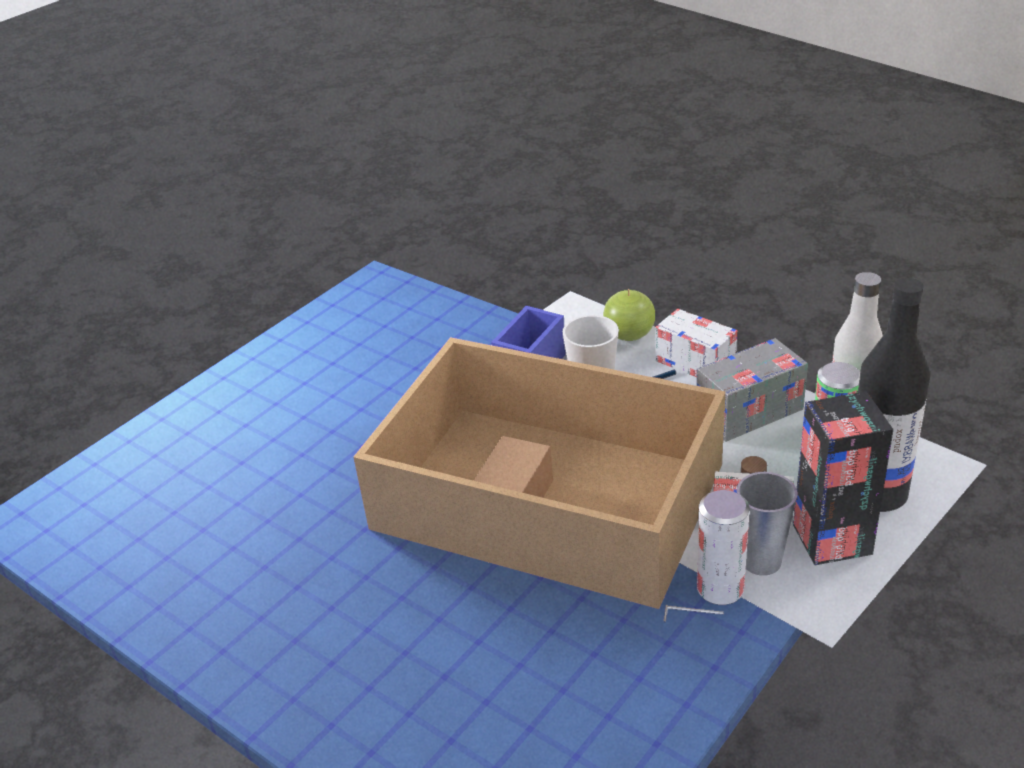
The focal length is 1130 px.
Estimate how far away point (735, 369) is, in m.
1.496
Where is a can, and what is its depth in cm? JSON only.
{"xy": [722, 546], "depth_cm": 122.0}
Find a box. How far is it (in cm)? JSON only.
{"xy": [692, 342], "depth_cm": 158.7}
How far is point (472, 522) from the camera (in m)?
1.329
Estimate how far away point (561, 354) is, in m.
1.673
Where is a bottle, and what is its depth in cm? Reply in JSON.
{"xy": [899, 387], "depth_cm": 126.5}
